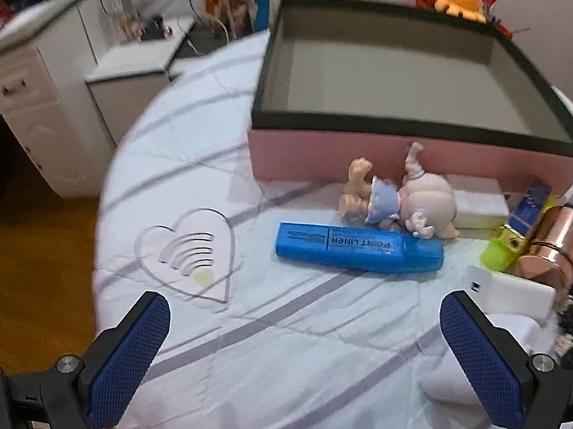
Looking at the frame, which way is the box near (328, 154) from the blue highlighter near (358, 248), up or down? up
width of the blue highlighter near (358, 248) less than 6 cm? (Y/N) Y
